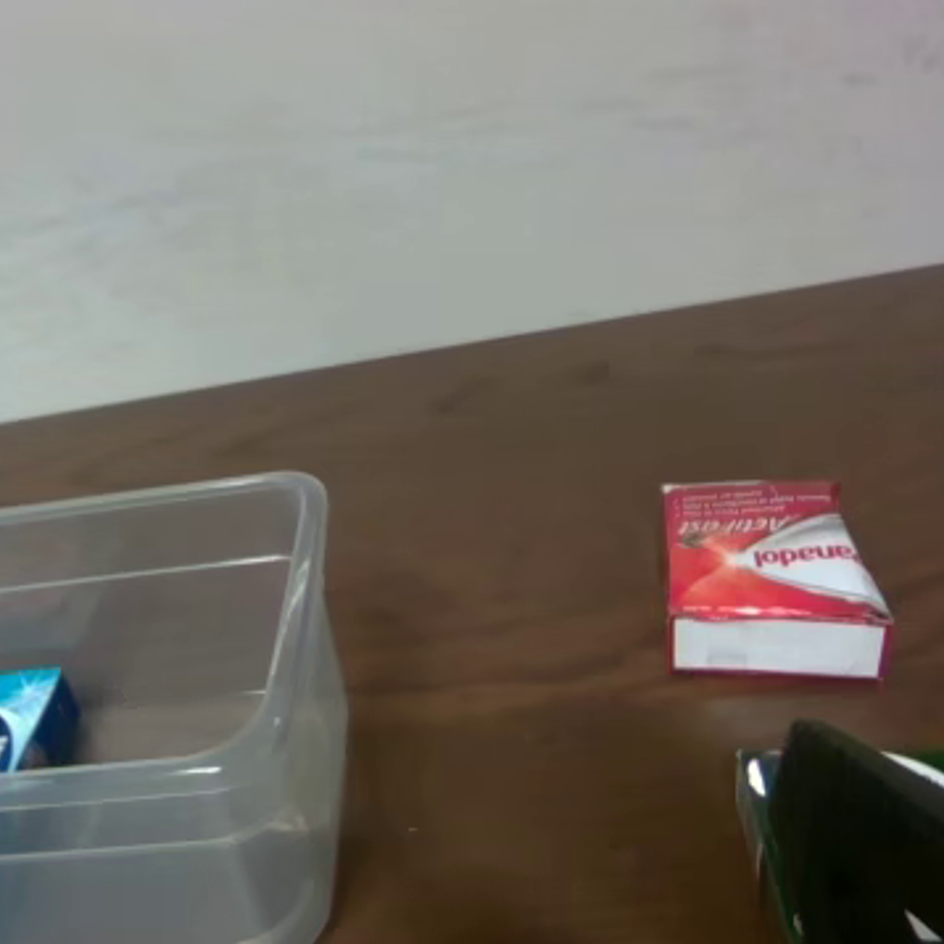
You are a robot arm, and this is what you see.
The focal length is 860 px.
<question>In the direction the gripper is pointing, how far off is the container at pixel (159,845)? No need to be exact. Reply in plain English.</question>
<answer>Looking down the gripper's axis, the fingertips are behind the container at pixel (159,845) by 0.08 m.</answer>
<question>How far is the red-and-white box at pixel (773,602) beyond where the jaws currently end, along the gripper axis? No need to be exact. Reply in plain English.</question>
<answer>Moving straight along its axis, the tool tip reaches the level of the red-and-white box after 0.18 m.</answer>
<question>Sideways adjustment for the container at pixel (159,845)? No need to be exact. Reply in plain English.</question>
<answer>Compared with the fingertips, the container at pixel (159,845) sits off to the side by 0.05 m left.</answer>
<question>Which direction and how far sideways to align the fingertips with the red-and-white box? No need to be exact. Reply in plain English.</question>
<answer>The lateral move that lines the hand up with the red-and-white box is 0.15 m right.</answer>
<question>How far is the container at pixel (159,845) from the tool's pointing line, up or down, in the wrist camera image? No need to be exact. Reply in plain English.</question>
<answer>In the gripper's frame, the container at pixel (159,845) sits relative to its pointing line, up or down, at 0.10 m down.</answer>
